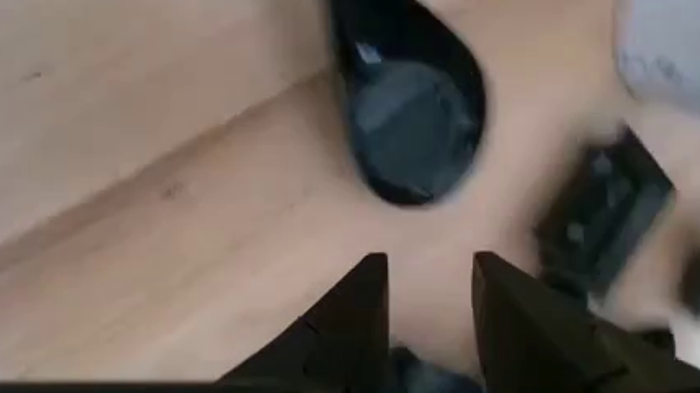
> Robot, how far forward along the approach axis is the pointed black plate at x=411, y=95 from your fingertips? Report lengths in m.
0.051 m
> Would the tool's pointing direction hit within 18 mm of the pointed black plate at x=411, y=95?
no
